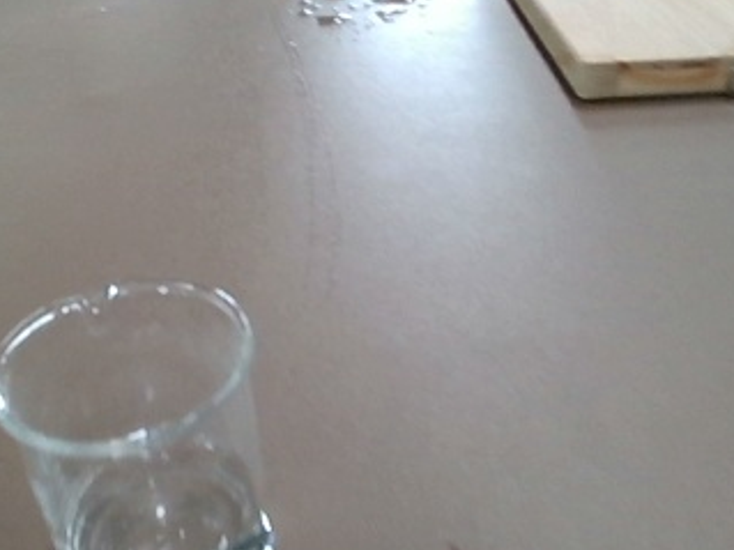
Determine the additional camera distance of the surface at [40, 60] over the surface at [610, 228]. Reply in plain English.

About 178 mm further away.

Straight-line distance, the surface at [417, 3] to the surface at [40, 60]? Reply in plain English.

Approximately 223 mm.

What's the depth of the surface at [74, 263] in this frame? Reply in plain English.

It's 297 mm away.

